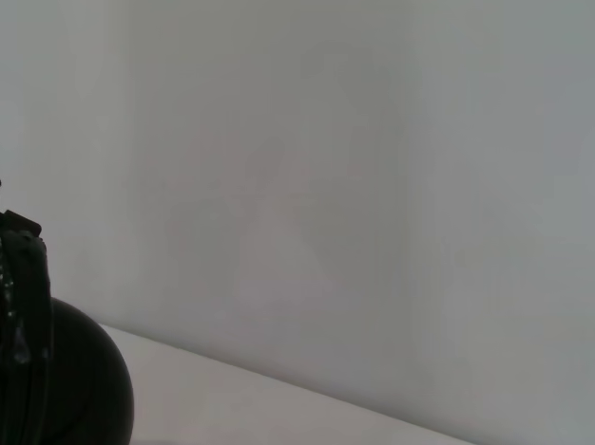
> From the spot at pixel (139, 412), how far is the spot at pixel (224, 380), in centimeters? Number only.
7.0
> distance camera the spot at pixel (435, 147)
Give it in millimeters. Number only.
343
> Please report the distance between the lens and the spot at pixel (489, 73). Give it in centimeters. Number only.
31.5
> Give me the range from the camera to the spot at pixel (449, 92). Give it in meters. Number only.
0.330
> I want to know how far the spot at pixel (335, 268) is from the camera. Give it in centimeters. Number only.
41.0
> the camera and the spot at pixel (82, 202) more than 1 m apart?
no
